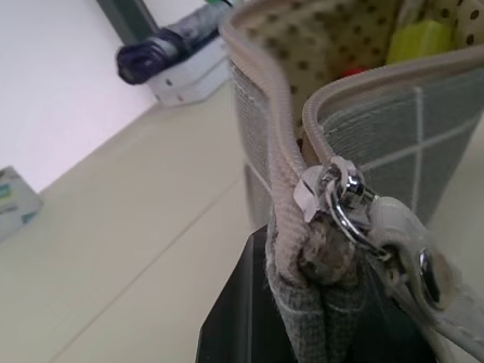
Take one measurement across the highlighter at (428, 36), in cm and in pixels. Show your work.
Physical size ≈ 2.4 cm
Edge pixels: (390, 45), (451, 32)
Size in pixels = √((451 - 390)² + (45 - 32)²) = 62 px
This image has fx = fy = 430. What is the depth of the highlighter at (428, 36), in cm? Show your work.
Distance from the camera = focal length · physical size / size in pixels = 430 · 2.4 / 62 = 16.6 cm
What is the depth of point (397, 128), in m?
0.124
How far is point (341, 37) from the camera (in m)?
0.173
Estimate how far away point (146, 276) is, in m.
0.281
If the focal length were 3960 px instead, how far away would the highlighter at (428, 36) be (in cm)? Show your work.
Distance from the camera = focal length · physical size / size in pixels = 3960 · 2.4 / 62 = 153.3 cm
